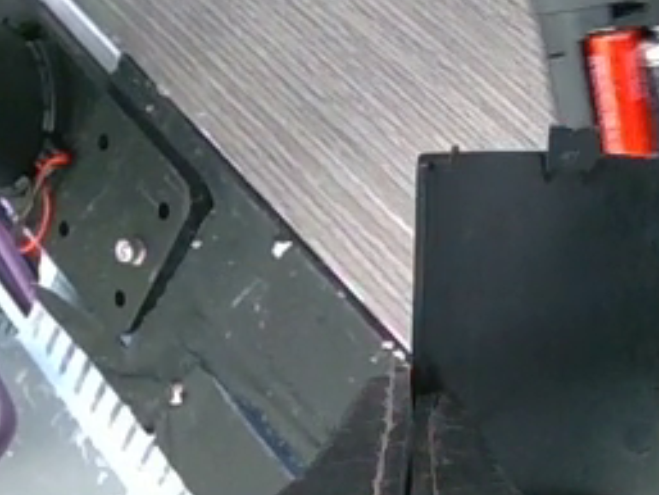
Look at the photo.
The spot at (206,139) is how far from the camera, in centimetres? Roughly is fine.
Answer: around 39 centimetres
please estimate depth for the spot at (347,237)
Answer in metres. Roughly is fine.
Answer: around 0.35 metres
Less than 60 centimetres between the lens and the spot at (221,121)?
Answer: yes
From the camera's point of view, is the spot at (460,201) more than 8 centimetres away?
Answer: yes
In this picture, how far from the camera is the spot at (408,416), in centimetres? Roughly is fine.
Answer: around 13 centimetres
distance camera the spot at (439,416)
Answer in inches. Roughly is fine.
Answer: around 5 inches
